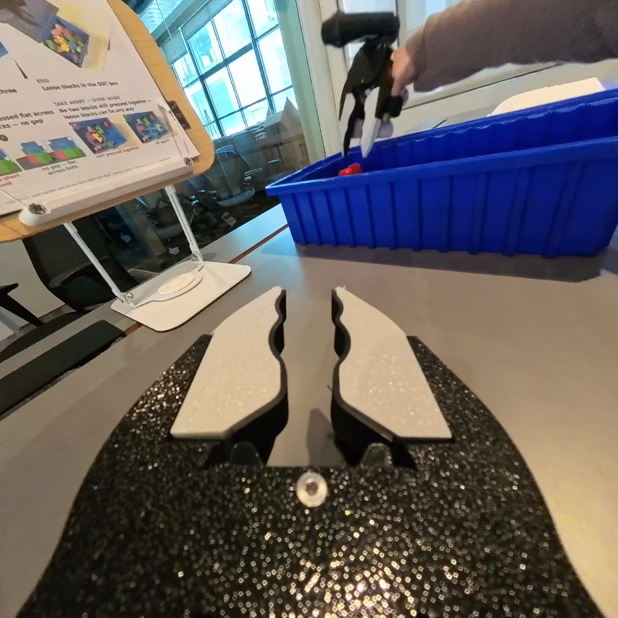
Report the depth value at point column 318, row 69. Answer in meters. around 3.44 meters
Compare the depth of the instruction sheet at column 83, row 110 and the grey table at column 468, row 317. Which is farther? the instruction sheet
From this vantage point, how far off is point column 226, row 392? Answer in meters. around 0.07 meters
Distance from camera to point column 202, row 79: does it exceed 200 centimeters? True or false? true
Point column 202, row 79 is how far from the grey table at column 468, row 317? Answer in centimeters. around 635 centimeters
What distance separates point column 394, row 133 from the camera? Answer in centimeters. around 353 centimeters
